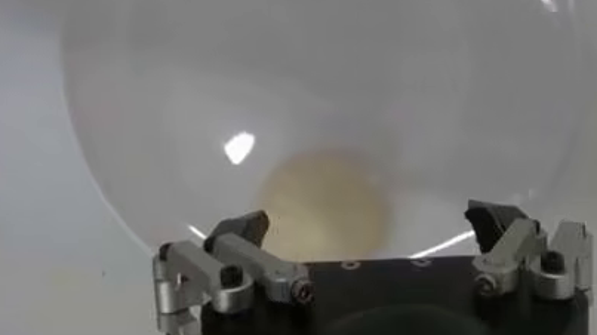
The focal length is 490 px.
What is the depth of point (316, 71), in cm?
31.0
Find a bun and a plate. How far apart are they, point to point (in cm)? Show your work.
Bun: pixel (325, 205), depth ≈ 30.7 cm
Plate: pixel (325, 0), depth ≈ 30.9 cm
Difference across the image ≈ 12.9 cm
Depth difference = 30.9 - 30.7 = 0.2 cm
Distance = √(difference across the image² + depth difference²) = √(12.9² + 0.2²) = 12.9 cm
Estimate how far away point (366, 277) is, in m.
0.156
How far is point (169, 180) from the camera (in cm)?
30.2
